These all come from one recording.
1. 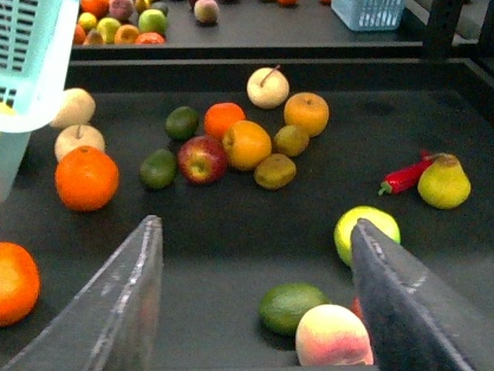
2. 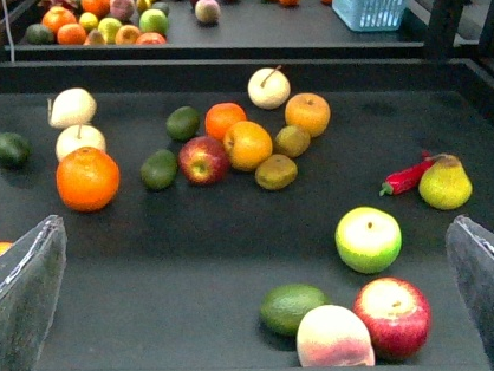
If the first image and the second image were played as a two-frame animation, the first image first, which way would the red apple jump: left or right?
right
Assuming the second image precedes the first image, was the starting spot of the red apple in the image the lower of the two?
yes
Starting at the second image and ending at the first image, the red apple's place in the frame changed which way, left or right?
left
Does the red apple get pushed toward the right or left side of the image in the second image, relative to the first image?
right
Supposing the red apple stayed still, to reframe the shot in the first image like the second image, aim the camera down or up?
up
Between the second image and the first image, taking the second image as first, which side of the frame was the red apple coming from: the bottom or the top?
the bottom
